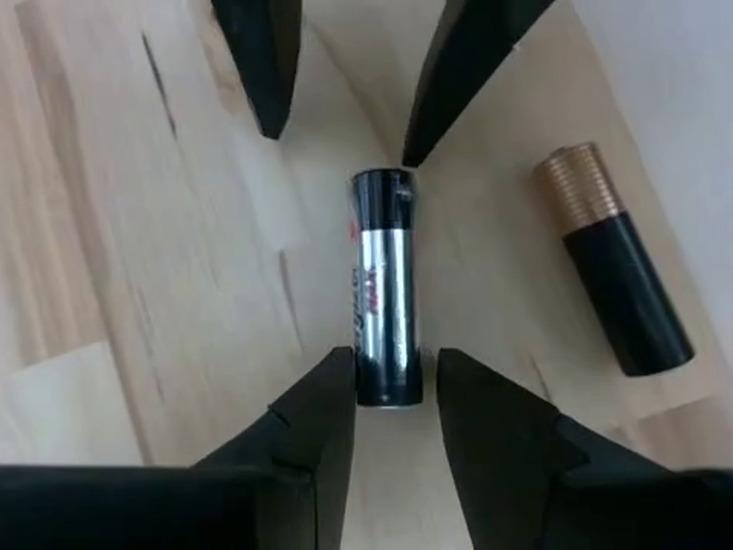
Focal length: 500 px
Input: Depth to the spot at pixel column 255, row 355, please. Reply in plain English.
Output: It's roughly 0.112 m from the lens.
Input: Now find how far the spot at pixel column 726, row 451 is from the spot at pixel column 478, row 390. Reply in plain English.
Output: The distance is about 0.067 m.
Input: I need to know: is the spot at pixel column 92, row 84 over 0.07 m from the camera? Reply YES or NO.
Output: YES
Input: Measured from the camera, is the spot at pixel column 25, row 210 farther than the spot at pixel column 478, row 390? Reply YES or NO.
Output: YES
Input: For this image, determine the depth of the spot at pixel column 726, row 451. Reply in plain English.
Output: About 0.107 m from the camera.
